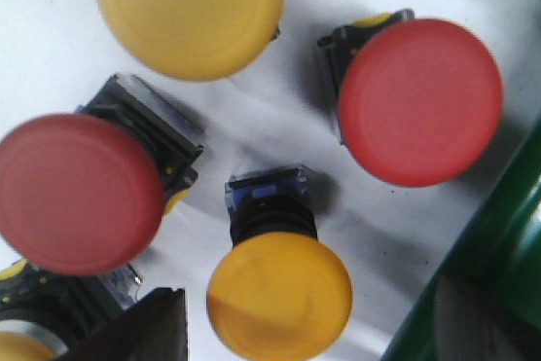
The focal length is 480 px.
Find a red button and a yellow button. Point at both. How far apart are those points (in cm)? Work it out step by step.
Red button: at (81, 195), depth: about 10.7 cm
Yellow button: at (280, 292), depth: about 12.2 cm
Difference in the image plane: about 5.0 cm
Depth difference = 12.2 - 10.7 = 1.5 cm
Distance = sqrt(difference in the image plane^2 + depth difference^2) = sqrt(5.0^2 + 1.5^2) = 5.2 cm
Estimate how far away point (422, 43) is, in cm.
10.5
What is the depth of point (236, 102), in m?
0.178
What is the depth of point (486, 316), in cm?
9.7
